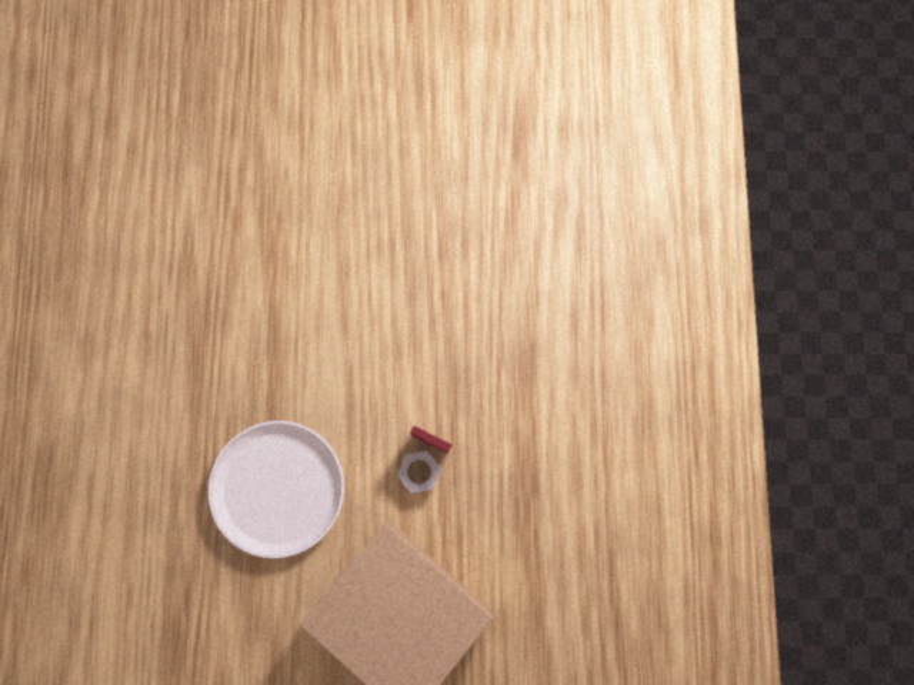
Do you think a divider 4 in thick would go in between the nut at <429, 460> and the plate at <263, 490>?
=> No.
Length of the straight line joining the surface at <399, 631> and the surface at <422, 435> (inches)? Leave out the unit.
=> 7
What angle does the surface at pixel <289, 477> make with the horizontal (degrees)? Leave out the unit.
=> 0
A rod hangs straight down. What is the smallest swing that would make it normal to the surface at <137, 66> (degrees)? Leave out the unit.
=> 0
